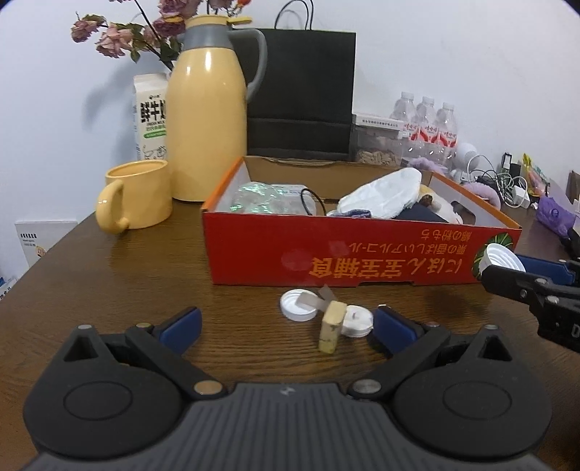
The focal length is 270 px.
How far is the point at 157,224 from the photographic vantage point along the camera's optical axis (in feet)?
1.112

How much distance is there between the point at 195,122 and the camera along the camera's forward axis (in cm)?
35.4

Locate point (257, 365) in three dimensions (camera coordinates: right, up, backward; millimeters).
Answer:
(-20, -80, -163)

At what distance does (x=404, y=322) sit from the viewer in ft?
0.352

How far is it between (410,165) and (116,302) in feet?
1.686

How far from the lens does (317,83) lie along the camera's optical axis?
0.464 meters

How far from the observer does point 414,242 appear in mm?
213

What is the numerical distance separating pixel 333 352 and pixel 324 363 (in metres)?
0.011

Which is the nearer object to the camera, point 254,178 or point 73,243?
point 73,243

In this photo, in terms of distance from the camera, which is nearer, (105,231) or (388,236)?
(388,236)

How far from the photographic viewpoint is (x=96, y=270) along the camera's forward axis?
0.238 m

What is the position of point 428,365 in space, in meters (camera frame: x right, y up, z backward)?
(0.045, -0.040, -0.072)

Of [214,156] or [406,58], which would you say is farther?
[406,58]

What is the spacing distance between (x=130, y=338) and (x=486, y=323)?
10.47 inches

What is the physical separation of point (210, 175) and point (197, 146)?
0.049 meters

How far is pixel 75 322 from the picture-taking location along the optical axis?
0.170m

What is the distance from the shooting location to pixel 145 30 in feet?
1.222

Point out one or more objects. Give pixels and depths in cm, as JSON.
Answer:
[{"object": "yellow mug", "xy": [136, 196], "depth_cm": 30.4}, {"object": "white threaded cap", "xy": [502, 257], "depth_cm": 15.1}, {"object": "black paper bag", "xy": [305, 94], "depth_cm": 47.7}, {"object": "yellow thermos jug", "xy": [207, 120], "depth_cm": 35.7}, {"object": "red cardboard box", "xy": [363, 257], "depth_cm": 22.0}, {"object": "flat white cap", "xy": [298, 306], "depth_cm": 20.1}]
